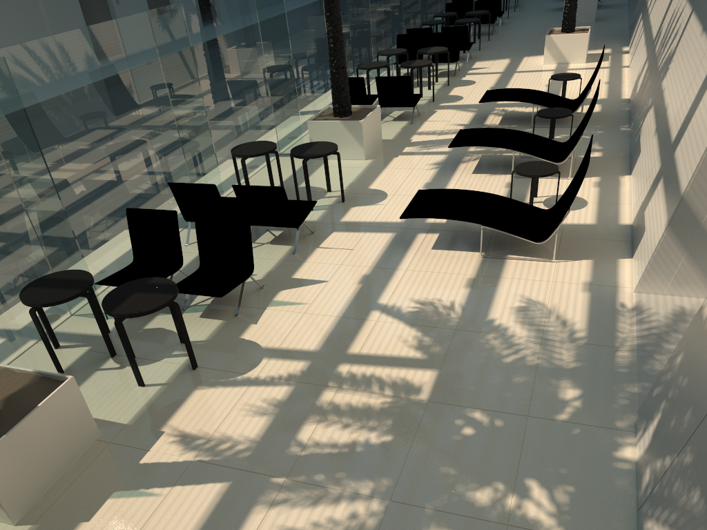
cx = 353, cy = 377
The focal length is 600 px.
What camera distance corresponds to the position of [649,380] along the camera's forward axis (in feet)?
16.6

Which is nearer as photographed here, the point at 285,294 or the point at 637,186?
the point at 285,294

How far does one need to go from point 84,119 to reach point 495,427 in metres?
5.59

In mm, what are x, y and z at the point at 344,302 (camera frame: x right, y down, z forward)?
(-94, -812, 6570)

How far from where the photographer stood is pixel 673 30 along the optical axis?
912 cm

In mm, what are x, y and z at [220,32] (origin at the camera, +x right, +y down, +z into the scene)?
(-1952, -5067, 8840)

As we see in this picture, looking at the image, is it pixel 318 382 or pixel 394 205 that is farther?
pixel 394 205

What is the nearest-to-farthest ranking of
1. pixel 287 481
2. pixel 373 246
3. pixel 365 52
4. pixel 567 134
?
pixel 287 481 → pixel 373 246 → pixel 567 134 → pixel 365 52

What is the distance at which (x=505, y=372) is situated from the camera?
5340mm

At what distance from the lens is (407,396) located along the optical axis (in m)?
5.20

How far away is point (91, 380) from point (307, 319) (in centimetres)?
221

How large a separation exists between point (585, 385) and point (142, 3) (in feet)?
84.5

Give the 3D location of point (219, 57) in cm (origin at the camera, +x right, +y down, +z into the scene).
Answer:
(-198, -472, 890)

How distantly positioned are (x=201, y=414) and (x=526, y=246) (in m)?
4.37

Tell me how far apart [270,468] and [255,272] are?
11.1 ft

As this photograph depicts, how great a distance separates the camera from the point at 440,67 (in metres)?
15.9

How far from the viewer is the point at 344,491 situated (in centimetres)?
441

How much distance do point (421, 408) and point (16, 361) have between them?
423cm

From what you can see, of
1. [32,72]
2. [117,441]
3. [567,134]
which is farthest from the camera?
[567,134]

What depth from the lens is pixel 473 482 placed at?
4.36 m

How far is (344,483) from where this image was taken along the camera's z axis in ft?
14.6

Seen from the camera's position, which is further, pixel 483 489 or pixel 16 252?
pixel 16 252

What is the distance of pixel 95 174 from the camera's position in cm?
695
